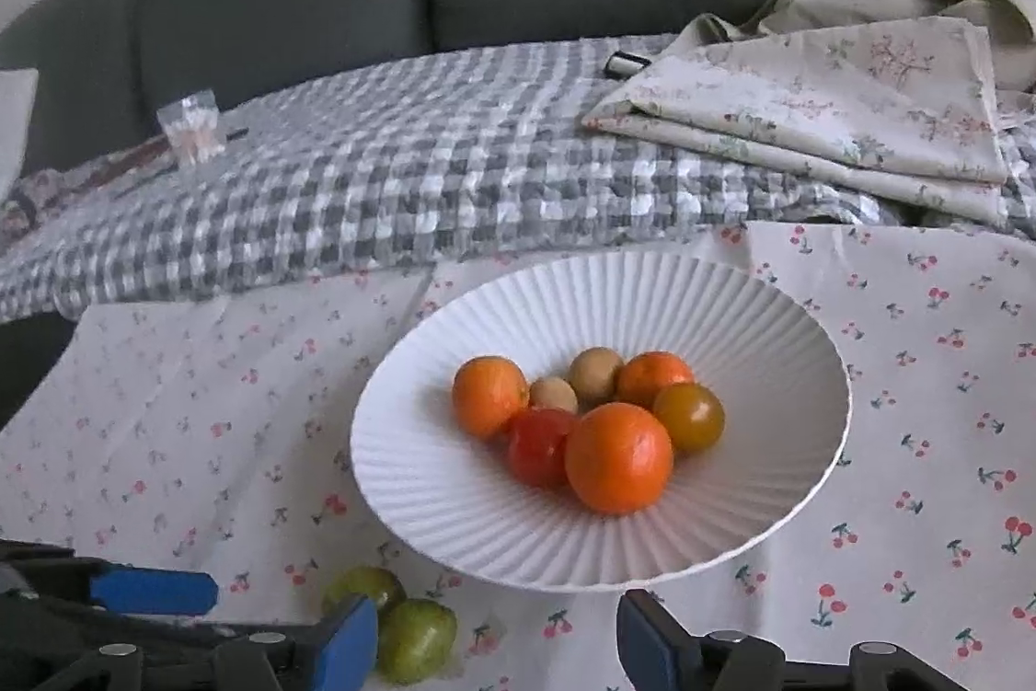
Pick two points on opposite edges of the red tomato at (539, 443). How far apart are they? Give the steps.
Actual span ≈ 3.3 cm
Edge pixels: (531, 486), (546, 407)
Apparent span = √((546 - 531)² + (486 - 407)²) = 80 px
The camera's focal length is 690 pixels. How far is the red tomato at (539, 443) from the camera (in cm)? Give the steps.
Distance from the camera = focal length × actual span / apparent span = 690 × 3.3 / 80 = 28.5 cm
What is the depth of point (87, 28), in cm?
98.6
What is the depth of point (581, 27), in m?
0.771
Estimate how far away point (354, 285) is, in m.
0.481
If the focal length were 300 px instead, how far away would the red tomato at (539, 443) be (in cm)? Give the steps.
Distance from the camera = focal length × actual span / apparent span = 300 × 3.3 / 80 = 12.4 cm
